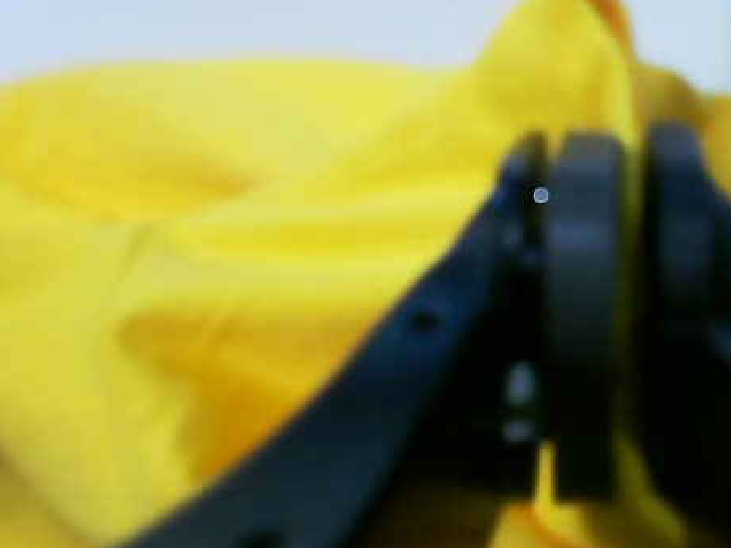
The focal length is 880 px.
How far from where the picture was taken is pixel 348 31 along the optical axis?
28.7 cm

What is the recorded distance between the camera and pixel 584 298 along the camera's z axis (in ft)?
0.292

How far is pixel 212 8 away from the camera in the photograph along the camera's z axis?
12.23 inches

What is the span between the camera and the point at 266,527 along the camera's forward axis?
0.219 ft

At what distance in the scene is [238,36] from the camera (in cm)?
30.4

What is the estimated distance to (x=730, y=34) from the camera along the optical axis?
0.757 feet

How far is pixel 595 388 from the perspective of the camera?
0.092m
